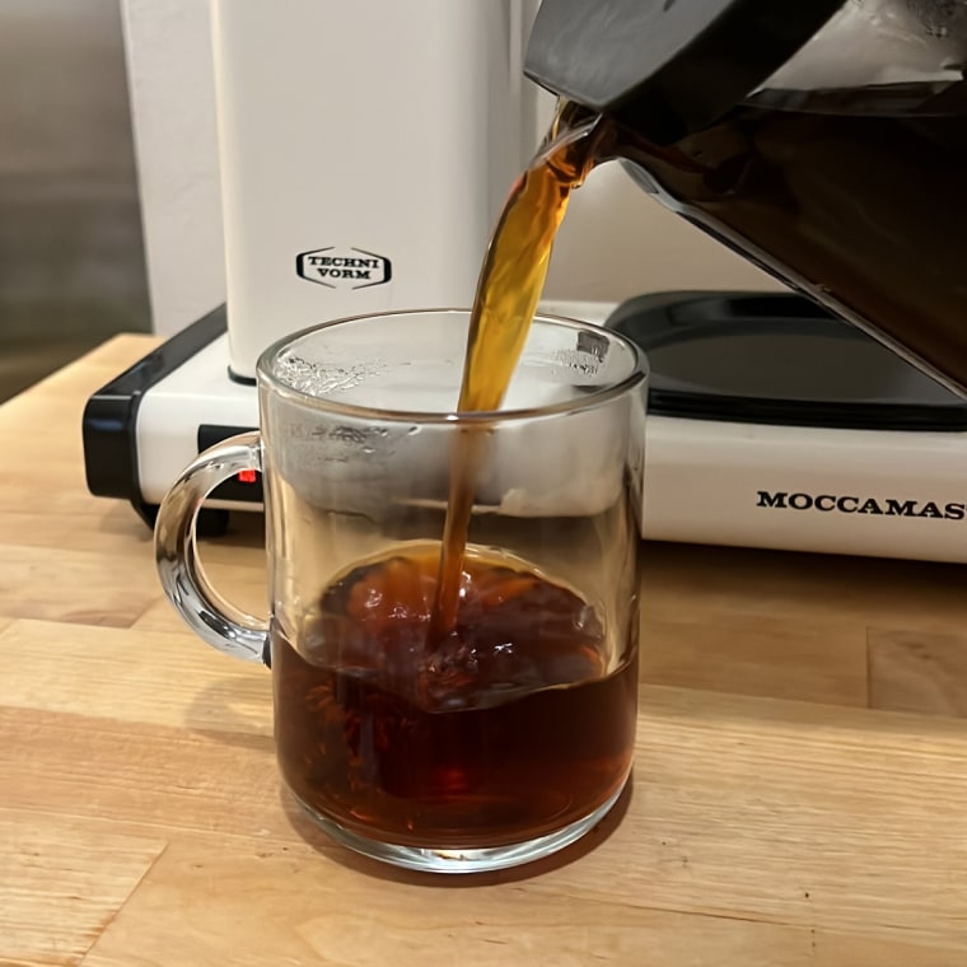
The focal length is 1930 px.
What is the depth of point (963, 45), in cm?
36.1
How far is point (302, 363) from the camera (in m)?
0.419
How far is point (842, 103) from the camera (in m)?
0.357
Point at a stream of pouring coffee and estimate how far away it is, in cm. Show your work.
Position in the image: (509, 320)
Opposite edges: (429, 636), (566, 102)
Size in the image = √((566 - 429)² + (636 - 102)²) = 551 px
True size ≈ 11.6 cm
Distance = focal length × true size / size in the image = 1930 × 11.6 / 551 = 40.6 cm
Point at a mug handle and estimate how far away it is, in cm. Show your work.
Position in the image: (187, 559)
Opposite edges: (200, 454), (213, 645)
Size in the image = √((213 - 200)² + (645 - 454)²) = 191 px
True size ≈ 4.2 cm
Distance = focal length × true size / size in the image = 1930 × 4.2 / 191 = 42.4 cm
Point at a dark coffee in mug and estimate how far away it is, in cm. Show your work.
Position in the image: (453, 706)
Opposite edges: (275, 696), (634, 716)
Size in the image = √((634 - 275)² + (716 - 696)²) = 360 px
True size ≈ 7.3 cm
Distance = focal length × true size / size in the image = 1930 × 7.3 / 360 = 39.1 cm
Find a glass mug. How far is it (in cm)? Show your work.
Position in the image: (373, 566)
Opposite edges: (407, 314), (472, 868)
Size in the image = √((472 - 407)² + (868 - 314)²) = 558 px
True size ≈ 11.5 cm
Distance = focal length × true size / size in the image = 1930 × 11.5 / 558 = 39.8 cm
